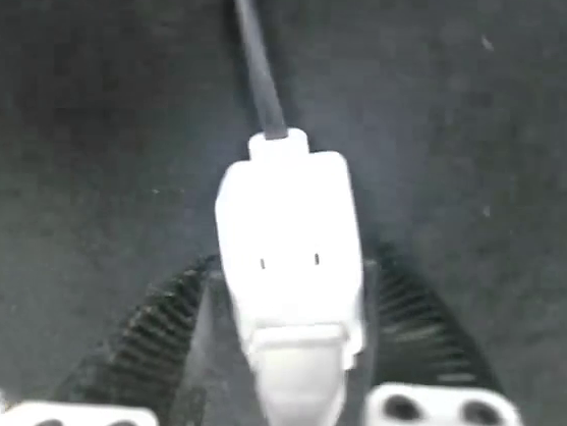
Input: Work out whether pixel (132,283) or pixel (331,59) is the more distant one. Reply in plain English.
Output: The farther one is pixel (132,283).
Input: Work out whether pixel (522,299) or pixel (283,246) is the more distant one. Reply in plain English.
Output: The farther one is pixel (522,299).
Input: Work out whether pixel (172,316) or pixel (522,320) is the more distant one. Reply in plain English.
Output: The farther one is pixel (522,320).
